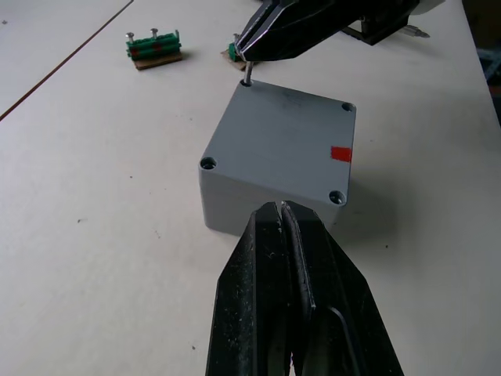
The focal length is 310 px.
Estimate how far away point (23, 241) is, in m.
0.18
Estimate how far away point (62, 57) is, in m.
0.28
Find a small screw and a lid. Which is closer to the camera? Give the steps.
Small screw: at (246, 77), depth: about 17.9 cm
Lid: at (281, 137), depth: about 15.9 cm
Comparison: 15.9 < 17.9
Closer: lid
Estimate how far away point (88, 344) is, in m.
0.15
